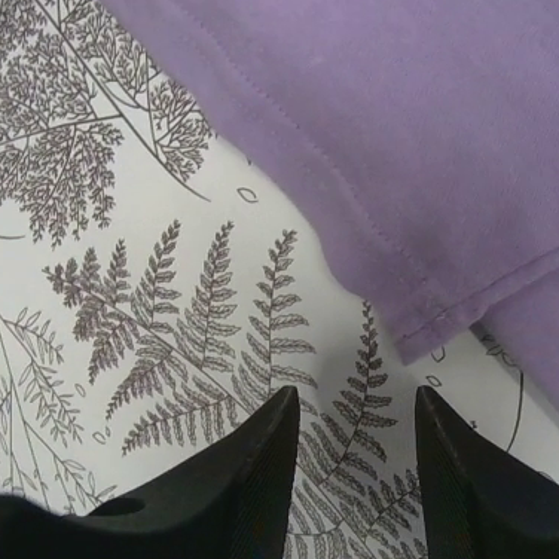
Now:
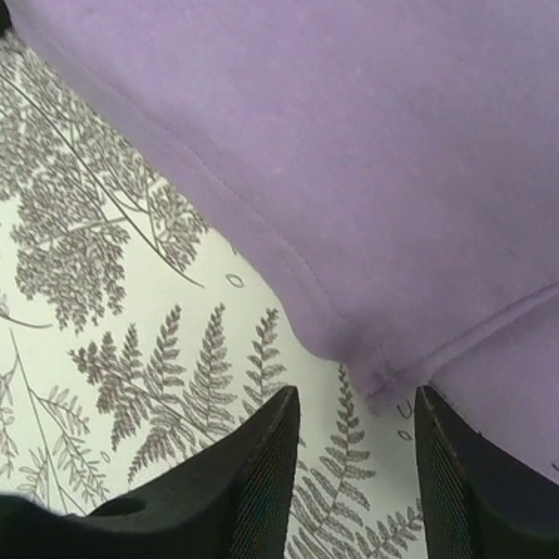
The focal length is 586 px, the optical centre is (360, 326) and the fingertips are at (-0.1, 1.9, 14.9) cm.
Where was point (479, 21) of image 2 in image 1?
out of view
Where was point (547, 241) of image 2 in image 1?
out of view
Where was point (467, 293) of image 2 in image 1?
[538, 217]
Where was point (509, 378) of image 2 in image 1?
out of view
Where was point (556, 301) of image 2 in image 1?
out of view
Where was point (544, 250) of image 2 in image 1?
out of view
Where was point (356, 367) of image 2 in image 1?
[391, 302]
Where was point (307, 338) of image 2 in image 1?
[336, 264]
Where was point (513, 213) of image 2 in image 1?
out of view
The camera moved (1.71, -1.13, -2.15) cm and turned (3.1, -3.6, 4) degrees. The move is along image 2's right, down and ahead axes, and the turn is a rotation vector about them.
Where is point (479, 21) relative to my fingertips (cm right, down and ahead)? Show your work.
In image 1: out of view, so can't triangulate
Depth ≈ 14.0 cm
Right of the camera = (x - centre x) × depth / focal length = (479 - 360) × 14.0 / 586 = 2.8 cm
Down from the camera = (y - centre y) × depth / focal length = (21 - 326) × 14.0 / 586 = -7.3 cm
Offset = (right, down, depth) - fingertips = (2.8, -7.3, 14.0) - (-0.1, 1.9, 14.9) = (2.9, -9.2, -0.9) cm
If I closed now, would that point be between the fingertips? no
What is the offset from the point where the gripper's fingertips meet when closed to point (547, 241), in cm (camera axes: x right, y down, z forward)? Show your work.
In image 1: out of view, so can't triangulate
Depth ≈ 13.6 cm
Right of the camera = (x - centre x) × depth / focal length = (547 - 360) × 13.6 / 586 = 4.3 cm
Down from the camera = (y - centre y) × depth / focal length = (241 - 326) × 13.6 / 586 = -2.0 cm
Offset = (right, down, depth) - fingertips = (4.3, -2.0, 13.6) - (-0.1, 1.9, 14.9) = (4.4, -3.9, -1.3) cm
If I closed now, would that point be between the fingertips? no
